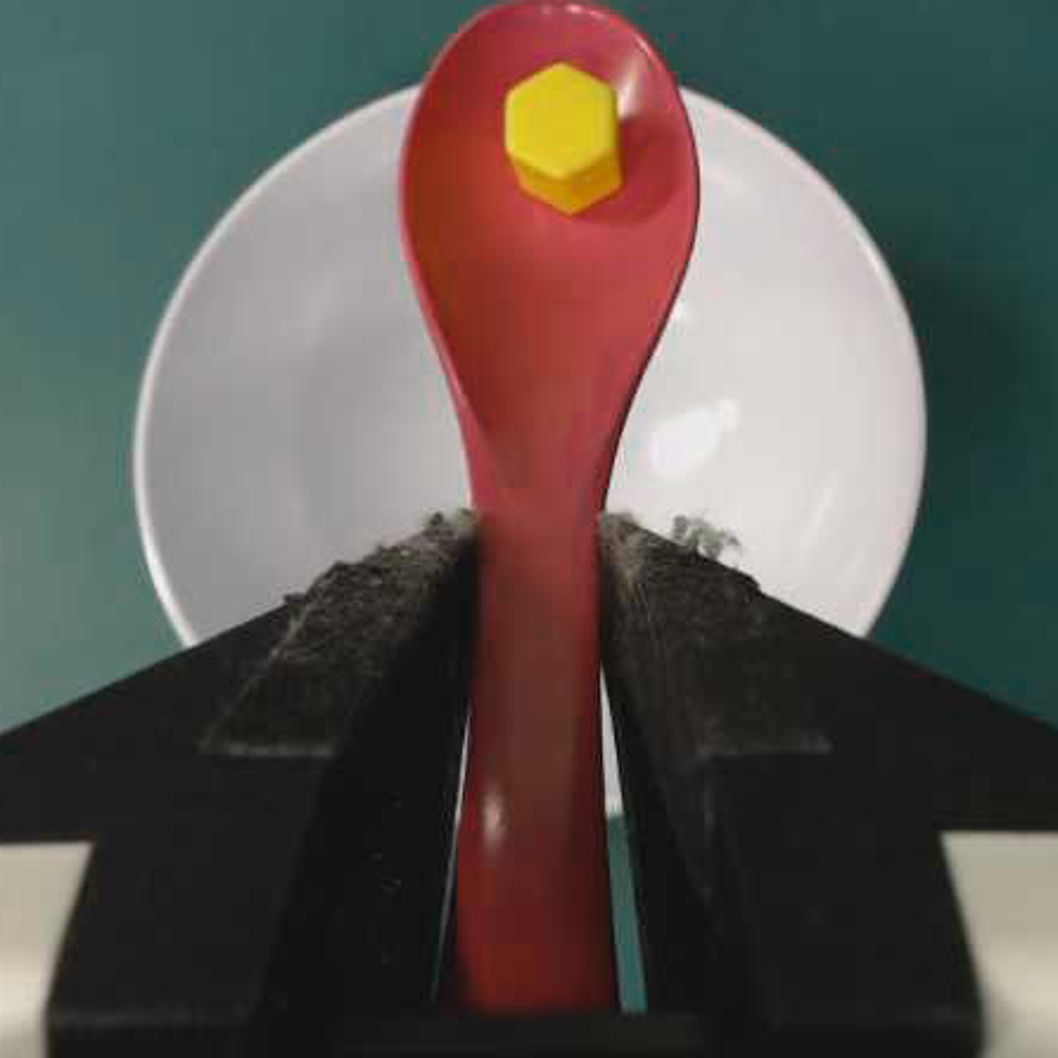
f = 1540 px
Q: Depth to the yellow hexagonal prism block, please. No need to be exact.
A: 18cm
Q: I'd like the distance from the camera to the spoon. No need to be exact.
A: 18cm
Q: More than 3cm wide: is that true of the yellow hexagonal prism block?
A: no
